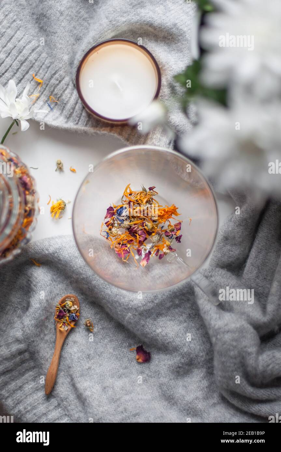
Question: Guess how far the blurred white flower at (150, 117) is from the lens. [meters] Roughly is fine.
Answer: 0.48 meters

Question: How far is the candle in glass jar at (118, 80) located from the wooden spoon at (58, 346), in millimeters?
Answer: 219 millimeters

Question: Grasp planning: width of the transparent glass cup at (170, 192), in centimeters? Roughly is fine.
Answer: 11 centimeters

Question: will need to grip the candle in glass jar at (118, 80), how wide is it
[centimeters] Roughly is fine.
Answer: 7 centimeters

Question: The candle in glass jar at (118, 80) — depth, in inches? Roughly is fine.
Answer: 19 inches

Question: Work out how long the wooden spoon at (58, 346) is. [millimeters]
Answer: 82 millimeters

